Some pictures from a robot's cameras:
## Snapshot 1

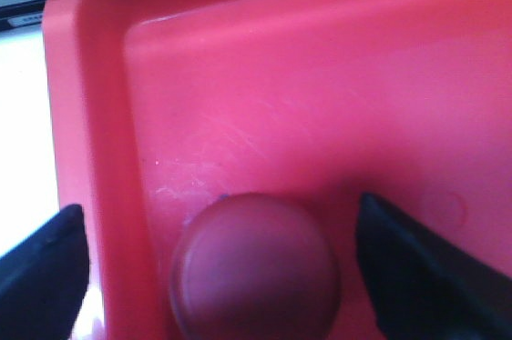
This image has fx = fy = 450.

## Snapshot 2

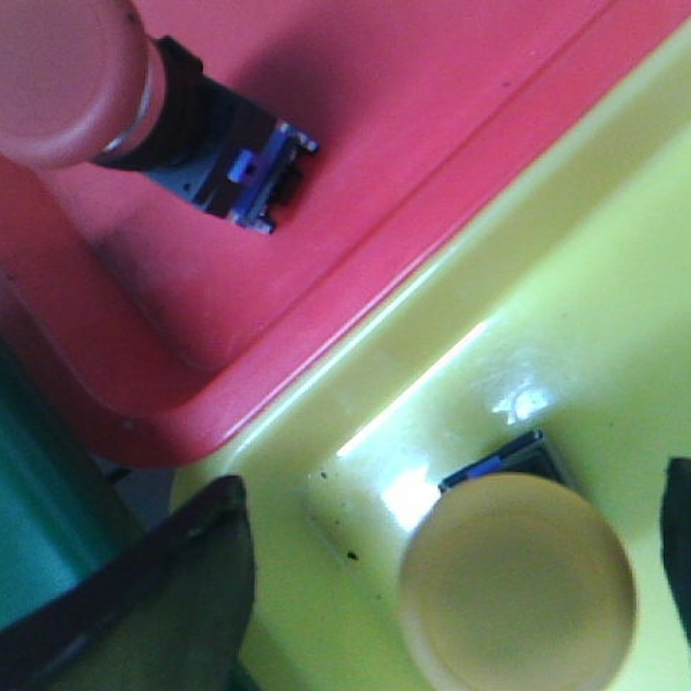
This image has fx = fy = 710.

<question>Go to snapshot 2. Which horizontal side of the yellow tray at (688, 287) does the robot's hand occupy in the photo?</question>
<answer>Left</answer>
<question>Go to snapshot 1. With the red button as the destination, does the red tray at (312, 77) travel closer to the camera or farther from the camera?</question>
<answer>Closer</answer>
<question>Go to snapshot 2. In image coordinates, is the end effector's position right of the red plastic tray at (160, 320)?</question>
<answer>Yes</answer>
